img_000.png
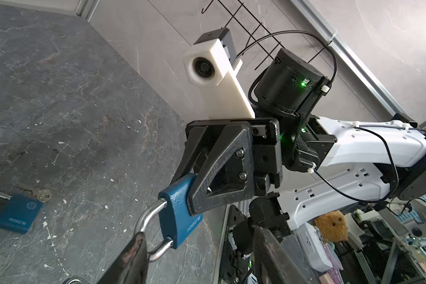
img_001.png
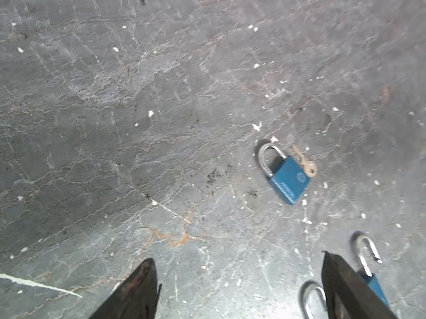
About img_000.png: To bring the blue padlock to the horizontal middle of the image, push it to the right.
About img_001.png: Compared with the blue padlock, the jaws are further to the left in the image.
